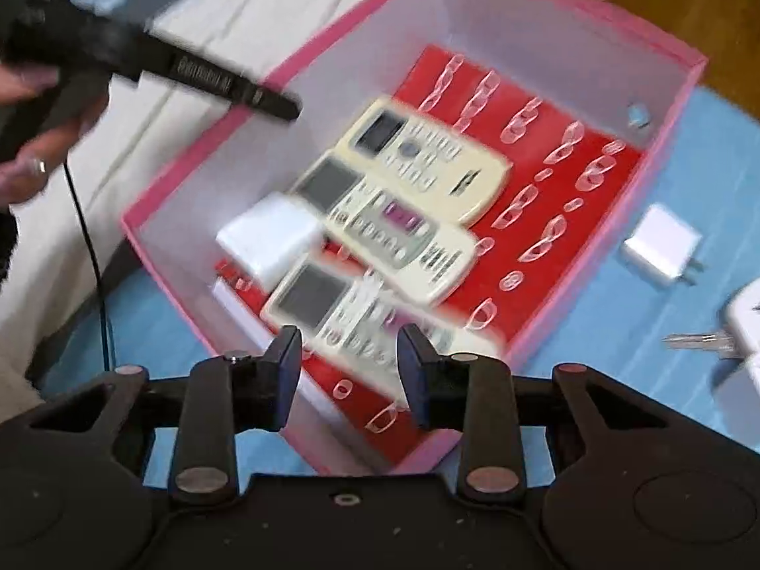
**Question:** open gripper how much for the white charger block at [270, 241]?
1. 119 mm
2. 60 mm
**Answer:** 2

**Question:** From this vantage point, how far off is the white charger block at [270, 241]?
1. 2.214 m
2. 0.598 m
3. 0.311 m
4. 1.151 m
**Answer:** 3

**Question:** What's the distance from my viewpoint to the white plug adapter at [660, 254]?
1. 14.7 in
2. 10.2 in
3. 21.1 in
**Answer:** 2

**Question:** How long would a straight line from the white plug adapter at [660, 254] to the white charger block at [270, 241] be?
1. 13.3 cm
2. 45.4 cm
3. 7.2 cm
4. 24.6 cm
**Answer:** 4

